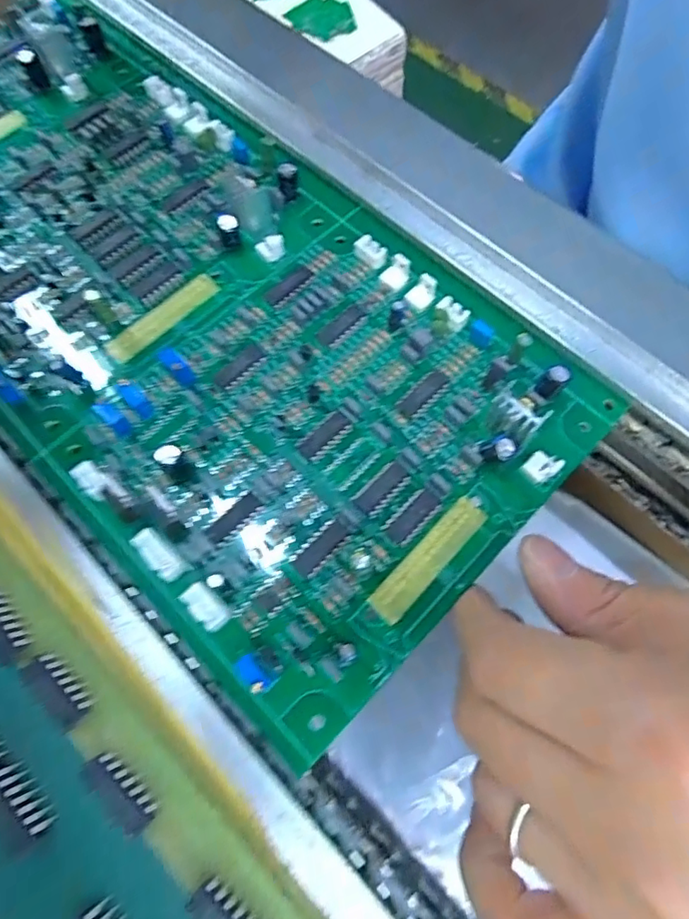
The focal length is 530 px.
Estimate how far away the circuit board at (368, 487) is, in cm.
16.7
